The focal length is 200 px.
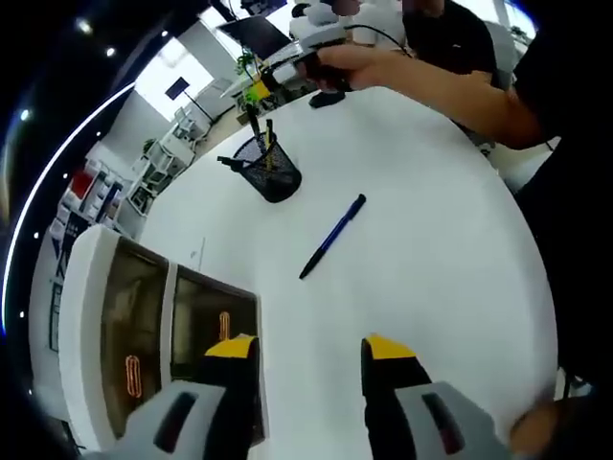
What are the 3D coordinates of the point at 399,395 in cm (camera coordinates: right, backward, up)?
(3.3, -5.4, -5.6)

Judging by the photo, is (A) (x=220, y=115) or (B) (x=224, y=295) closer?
(B) (x=224, y=295)

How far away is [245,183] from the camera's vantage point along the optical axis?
42.8cm

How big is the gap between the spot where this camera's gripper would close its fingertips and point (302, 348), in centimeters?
12.9

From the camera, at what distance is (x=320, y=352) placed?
0.706 feet

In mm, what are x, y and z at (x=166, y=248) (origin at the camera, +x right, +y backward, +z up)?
(-447, -510, -15)

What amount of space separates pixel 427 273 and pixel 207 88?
16.135 ft

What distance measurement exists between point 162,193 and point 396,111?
41.57 inches

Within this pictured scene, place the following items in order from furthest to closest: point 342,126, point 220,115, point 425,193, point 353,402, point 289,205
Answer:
point 220,115 > point 342,126 > point 289,205 > point 425,193 > point 353,402

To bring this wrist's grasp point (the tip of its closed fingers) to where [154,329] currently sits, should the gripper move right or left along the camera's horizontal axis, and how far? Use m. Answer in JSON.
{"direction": "left", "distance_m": 0.133}

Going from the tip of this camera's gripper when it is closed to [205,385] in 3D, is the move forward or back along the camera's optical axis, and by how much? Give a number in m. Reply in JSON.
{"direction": "back", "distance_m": 0.066}

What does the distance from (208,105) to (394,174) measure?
4872 millimetres

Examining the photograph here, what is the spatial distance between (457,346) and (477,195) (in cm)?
19.3

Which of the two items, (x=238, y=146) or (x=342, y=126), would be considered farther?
(x=238, y=146)

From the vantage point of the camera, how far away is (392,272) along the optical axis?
219mm

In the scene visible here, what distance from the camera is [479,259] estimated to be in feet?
0.569

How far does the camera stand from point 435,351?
161 millimetres

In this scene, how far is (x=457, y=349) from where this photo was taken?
149 mm

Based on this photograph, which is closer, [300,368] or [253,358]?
[253,358]

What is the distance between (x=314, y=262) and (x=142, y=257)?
20.3cm

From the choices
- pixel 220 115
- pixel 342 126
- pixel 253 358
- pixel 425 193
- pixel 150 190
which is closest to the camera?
pixel 253 358

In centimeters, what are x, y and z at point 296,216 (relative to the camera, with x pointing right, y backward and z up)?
(-2.3, -31.8, 4.4)

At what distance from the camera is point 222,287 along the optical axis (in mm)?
224

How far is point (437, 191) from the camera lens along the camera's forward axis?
23.0 centimetres

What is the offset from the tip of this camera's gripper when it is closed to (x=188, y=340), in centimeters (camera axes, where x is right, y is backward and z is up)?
(-11.6, -2.9, -4.3)

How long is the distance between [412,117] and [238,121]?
3.557 meters

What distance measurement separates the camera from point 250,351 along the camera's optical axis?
91 mm
